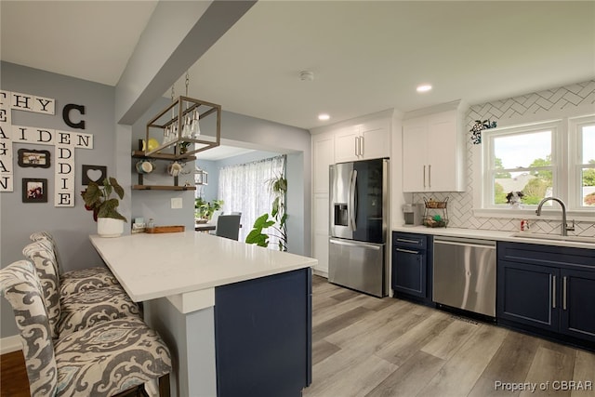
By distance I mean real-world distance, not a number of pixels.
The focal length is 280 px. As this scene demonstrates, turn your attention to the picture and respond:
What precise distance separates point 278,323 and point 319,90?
7.64 ft

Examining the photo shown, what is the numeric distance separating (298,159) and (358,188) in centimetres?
130

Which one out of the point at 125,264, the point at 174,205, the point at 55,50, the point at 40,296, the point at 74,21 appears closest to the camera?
the point at 40,296

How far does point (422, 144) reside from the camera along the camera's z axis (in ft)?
11.6

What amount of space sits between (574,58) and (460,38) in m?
1.11

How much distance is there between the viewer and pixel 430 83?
106 inches

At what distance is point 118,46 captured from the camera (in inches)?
81.9

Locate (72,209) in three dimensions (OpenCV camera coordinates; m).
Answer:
(-2.08, 0.10, 2.56)

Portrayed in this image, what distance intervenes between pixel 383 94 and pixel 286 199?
2.43m

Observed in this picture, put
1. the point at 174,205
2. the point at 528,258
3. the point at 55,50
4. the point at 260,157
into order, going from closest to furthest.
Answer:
the point at 55,50, the point at 528,258, the point at 174,205, the point at 260,157

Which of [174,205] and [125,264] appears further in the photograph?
[174,205]

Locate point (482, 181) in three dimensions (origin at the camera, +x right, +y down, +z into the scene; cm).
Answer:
(223, -20, 334)

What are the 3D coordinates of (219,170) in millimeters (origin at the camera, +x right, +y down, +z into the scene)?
(-2237, -804, 7961)

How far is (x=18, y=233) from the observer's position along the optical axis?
2.33 m

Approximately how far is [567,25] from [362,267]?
114 inches

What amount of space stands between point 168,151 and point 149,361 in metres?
2.46

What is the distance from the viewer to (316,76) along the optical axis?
256 centimetres

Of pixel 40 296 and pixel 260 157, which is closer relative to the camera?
pixel 40 296

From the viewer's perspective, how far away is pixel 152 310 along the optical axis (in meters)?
1.65

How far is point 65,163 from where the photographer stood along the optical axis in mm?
2512

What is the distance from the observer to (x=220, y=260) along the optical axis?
155cm

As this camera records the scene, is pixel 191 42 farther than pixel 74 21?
No

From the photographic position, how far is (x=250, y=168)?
652 centimetres
